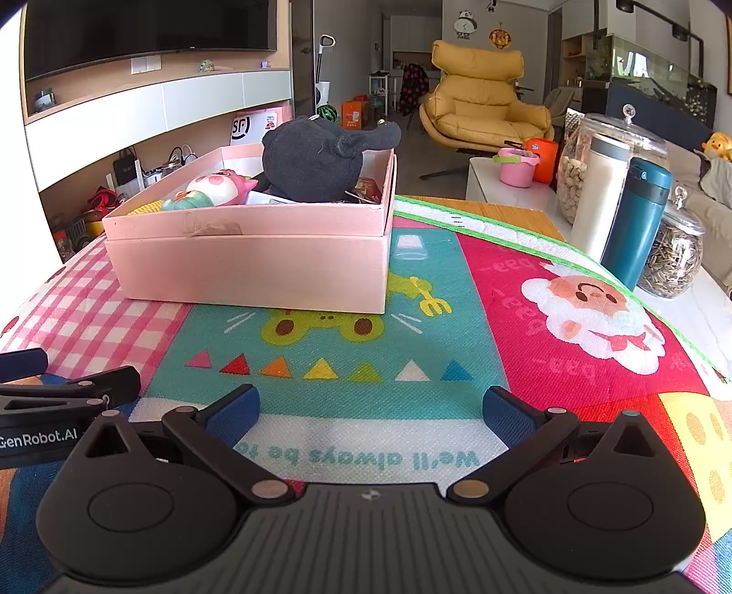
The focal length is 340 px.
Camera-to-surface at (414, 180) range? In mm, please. 2035
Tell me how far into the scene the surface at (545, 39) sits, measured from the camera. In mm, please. 3482
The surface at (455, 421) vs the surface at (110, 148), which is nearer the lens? surface at (455, 421)
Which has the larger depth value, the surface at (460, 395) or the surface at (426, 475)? surface at (460, 395)
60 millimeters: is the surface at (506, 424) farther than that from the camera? yes
